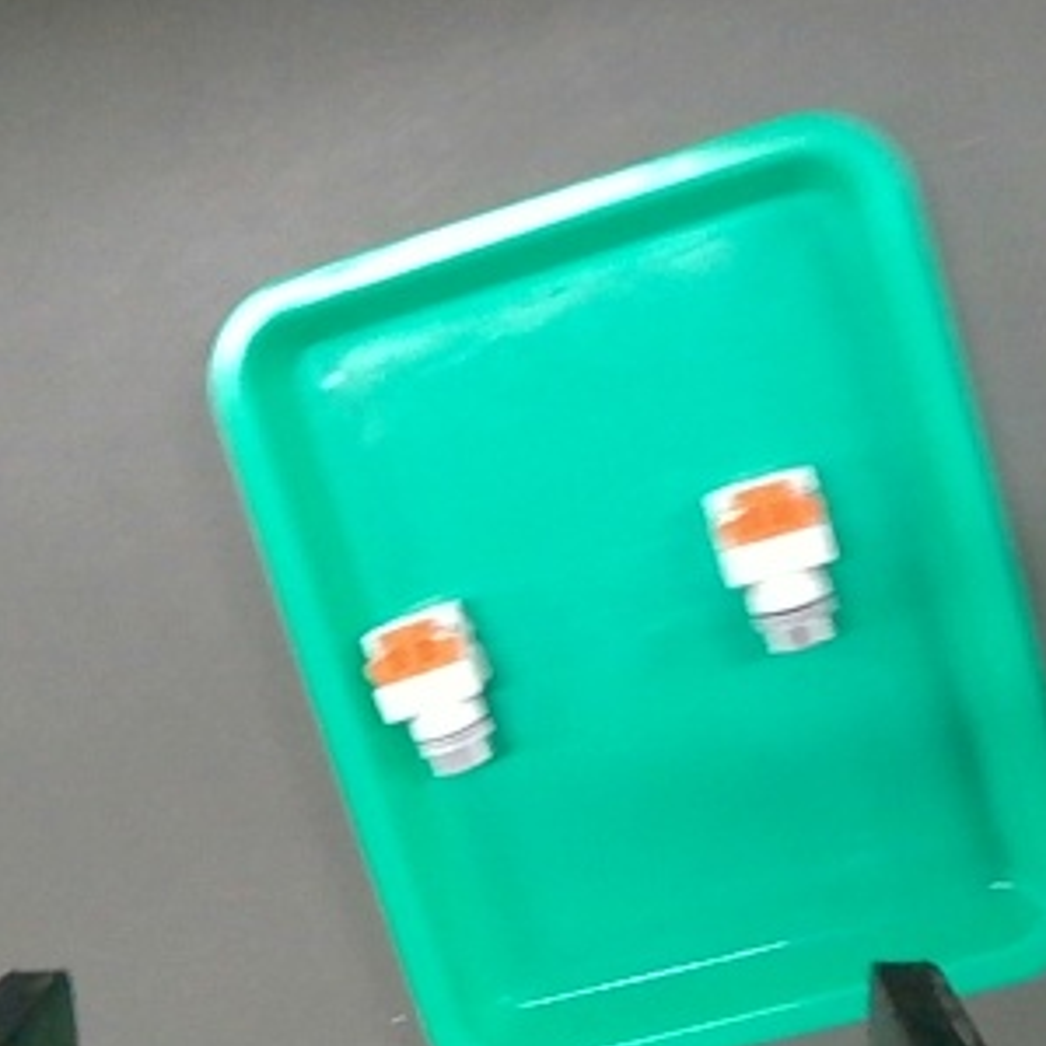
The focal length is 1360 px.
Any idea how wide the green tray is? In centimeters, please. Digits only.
26.6
